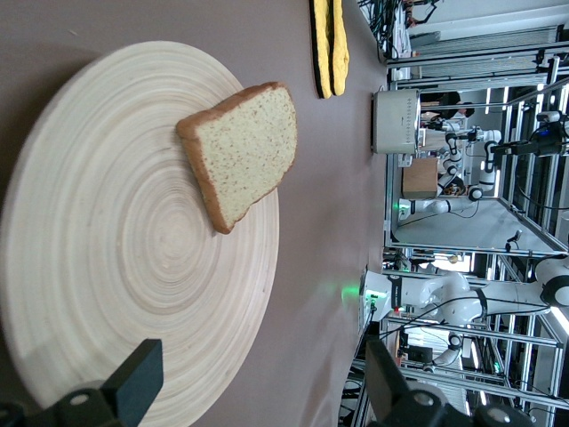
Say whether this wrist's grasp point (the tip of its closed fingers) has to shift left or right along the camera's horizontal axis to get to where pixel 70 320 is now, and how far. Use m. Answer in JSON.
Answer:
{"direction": "left", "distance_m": 0.114}

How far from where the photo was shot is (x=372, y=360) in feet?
0.446

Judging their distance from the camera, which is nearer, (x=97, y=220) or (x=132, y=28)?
(x=97, y=220)

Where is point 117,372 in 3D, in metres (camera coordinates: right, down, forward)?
(-0.060, 0.055, 0.120)

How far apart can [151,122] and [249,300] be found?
219 millimetres

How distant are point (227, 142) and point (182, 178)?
50 millimetres

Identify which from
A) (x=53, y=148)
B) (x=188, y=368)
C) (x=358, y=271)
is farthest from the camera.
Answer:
(x=358, y=271)

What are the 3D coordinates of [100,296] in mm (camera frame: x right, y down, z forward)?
(-120, 51, 220)

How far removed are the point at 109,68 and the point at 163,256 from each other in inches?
5.71

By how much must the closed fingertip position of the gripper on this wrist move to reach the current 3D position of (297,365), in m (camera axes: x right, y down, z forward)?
(0.029, 0.216, 0.484)

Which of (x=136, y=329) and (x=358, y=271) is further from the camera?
(x=358, y=271)

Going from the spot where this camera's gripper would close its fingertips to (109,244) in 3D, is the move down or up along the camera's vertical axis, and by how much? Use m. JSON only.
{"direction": "up", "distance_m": 0.045}

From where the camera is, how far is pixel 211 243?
34.3 cm

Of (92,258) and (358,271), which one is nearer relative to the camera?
(92,258)

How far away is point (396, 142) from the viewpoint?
1.358 m

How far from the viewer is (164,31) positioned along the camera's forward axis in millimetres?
288

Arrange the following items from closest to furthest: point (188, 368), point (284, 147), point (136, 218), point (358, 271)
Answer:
point (136, 218)
point (188, 368)
point (284, 147)
point (358, 271)

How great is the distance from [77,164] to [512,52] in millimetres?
2046

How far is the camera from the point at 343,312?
104.7cm

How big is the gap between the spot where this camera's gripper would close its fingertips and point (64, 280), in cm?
12.1

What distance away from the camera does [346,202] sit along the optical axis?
1.003m

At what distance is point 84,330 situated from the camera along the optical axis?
0.675 feet

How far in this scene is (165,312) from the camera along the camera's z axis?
0.932 ft

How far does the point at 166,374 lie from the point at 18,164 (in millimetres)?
192

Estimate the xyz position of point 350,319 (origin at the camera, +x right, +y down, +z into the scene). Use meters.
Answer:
(0.215, 0.347, 1.167)

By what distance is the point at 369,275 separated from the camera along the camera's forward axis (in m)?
1.399

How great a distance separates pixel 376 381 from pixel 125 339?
18.5 centimetres
